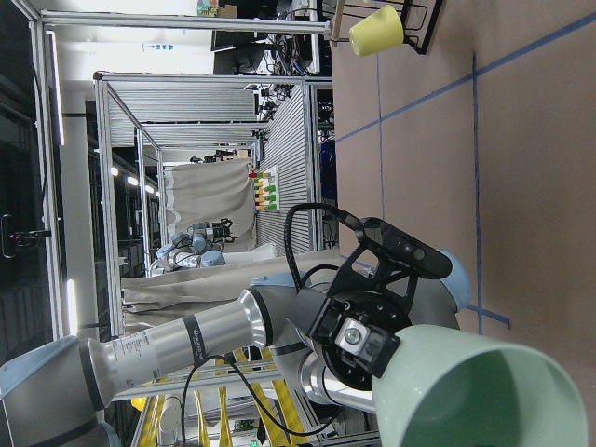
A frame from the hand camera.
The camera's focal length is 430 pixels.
Question: I need to know if the spot at pixel (279,129) is closer than 600 centimetres to the camera.
Answer: Yes

Question: Need to know the nearer one: the spot at pixel (288,67) or the spot at pixel (513,58).
Answer: The spot at pixel (513,58)

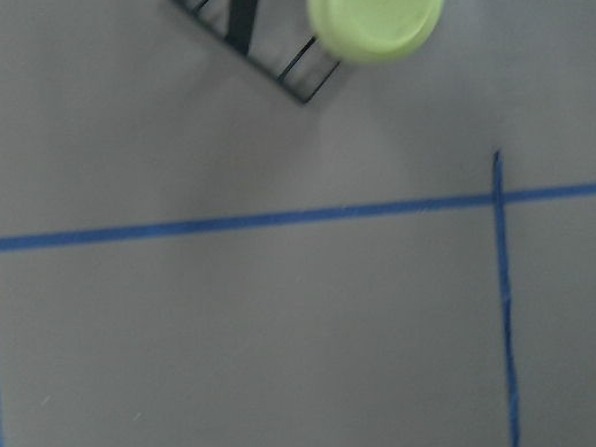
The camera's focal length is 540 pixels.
Question: I need to know if the spot at pixel (563,112) is closer than 100 centimetres to the camera.
Answer: Yes

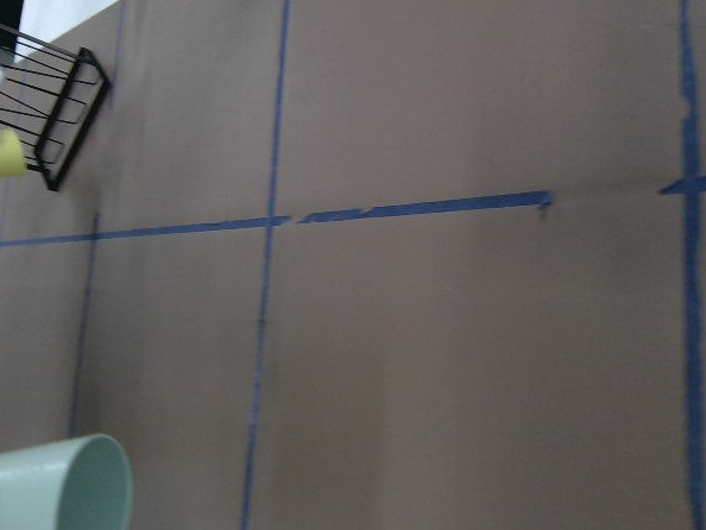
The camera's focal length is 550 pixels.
Question: I need to know if the spot at pixel (472,359) is closer than 80 centimetres to the camera.
Answer: Yes

